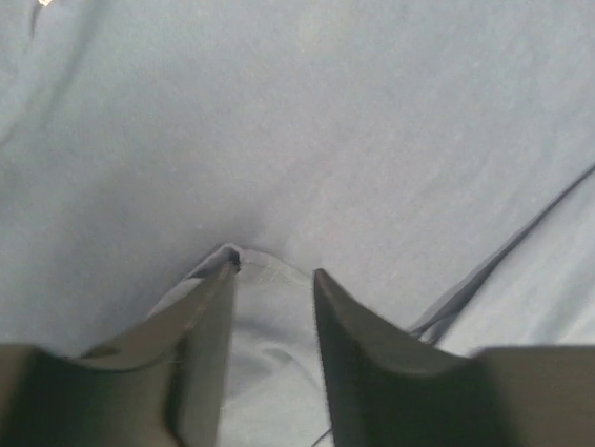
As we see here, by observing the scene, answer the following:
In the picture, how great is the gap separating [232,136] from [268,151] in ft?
0.056

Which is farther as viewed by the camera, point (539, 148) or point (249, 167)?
point (539, 148)

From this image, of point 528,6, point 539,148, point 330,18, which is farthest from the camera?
point 539,148

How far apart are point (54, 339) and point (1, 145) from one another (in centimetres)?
8.6

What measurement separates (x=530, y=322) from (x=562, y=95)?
12.8 centimetres

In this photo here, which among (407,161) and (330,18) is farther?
(407,161)

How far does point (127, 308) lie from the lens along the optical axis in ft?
0.598

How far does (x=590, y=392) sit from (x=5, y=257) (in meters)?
0.195

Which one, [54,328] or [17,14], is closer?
[17,14]

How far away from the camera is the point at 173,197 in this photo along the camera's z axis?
176 millimetres

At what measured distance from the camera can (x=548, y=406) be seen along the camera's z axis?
31 mm

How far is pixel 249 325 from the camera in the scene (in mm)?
200

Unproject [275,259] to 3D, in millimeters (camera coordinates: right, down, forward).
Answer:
(-10, 17, 196)

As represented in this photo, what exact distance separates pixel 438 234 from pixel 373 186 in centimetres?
4.6

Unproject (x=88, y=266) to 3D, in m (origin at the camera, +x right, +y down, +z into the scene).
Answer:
(-0.091, 0.019, 0.173)

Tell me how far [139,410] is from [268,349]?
0.522ft

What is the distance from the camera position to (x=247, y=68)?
0.563 feet

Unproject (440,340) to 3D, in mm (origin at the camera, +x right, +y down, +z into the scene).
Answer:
(80, 65, 234)

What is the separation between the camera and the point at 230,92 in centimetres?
17.2

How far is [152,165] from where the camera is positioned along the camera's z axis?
17.1 centimetres

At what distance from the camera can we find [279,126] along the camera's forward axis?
0.181 metres

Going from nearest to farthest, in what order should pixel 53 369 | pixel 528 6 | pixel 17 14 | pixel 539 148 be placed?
1. pixel 53 369
2. pixel 17 14
3. pixel 528 6
4. pixel 539 148

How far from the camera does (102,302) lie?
0.179 metres
